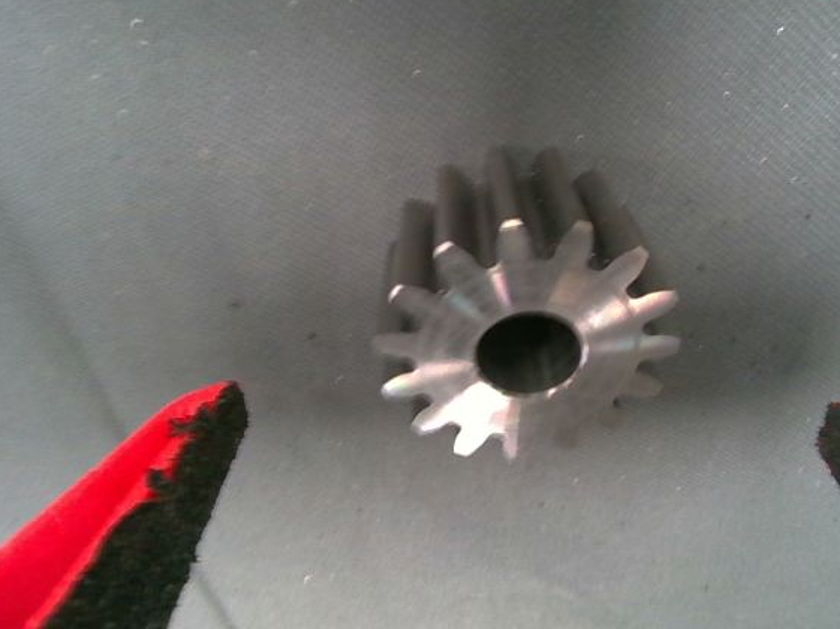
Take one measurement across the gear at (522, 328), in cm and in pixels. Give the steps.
Actual size ~ 4.3 cm
Edge pixels: (451, 168), (567, 428)
Size in pixels = sqrt((567 - 451)**2 + (428 - 168)**2) = 285 px
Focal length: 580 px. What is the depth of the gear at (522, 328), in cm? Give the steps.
Distance from the camera = focal length * actual size / size in pixels = 580 * 4.3 / 285 = 8.8 cm
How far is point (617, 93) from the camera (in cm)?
8.6
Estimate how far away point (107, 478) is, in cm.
6.8
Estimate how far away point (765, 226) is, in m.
0.099
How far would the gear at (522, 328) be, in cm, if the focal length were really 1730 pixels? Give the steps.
Distance from the camera = focal length * actual size / size in pixels = 1730 * 4.3 / 285 = 26.1 cm
